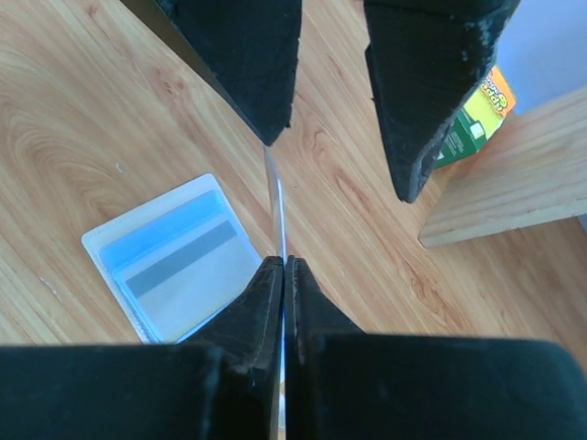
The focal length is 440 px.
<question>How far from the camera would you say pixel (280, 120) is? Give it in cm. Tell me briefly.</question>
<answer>Around 16.2 centimeters.</answer>
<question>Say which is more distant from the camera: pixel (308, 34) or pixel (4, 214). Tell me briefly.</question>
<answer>Pixel (308, 34) is more distant.</answer>
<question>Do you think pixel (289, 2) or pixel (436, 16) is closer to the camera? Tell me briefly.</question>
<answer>The nearer one is pixel (436, 16).</answer>
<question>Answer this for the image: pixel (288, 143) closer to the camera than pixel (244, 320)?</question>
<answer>no</answer>
